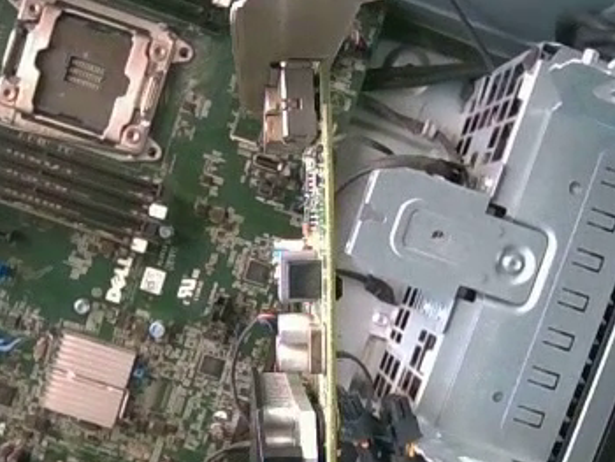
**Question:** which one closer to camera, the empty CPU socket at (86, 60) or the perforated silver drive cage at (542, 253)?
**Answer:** the perforated silver drive cage

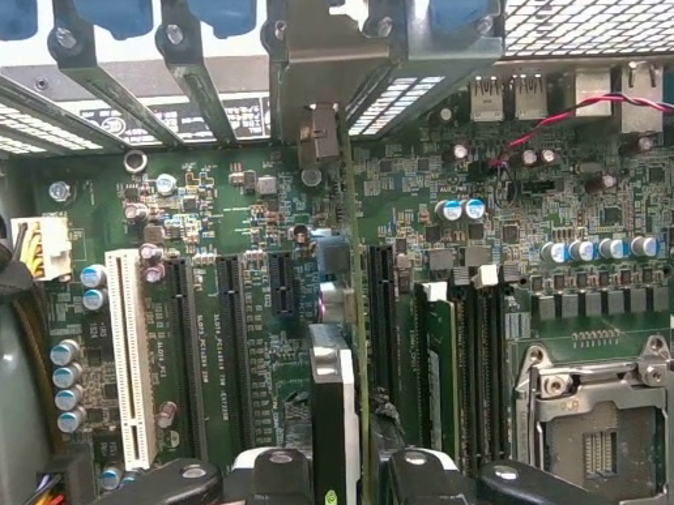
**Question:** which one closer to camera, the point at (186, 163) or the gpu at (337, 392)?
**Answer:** the gpu at (337, 392)

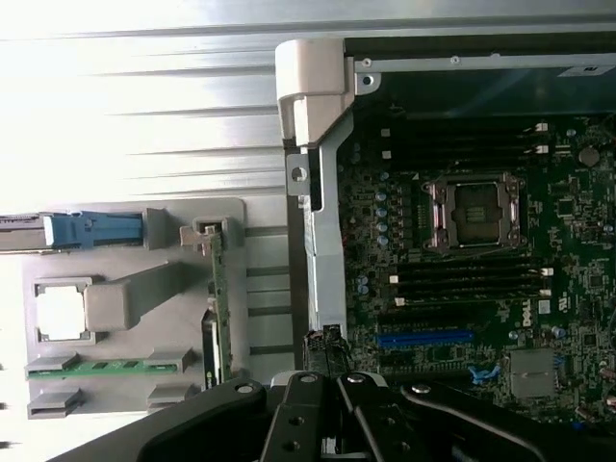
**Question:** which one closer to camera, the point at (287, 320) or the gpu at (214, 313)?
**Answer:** the gpu at (214, 313)

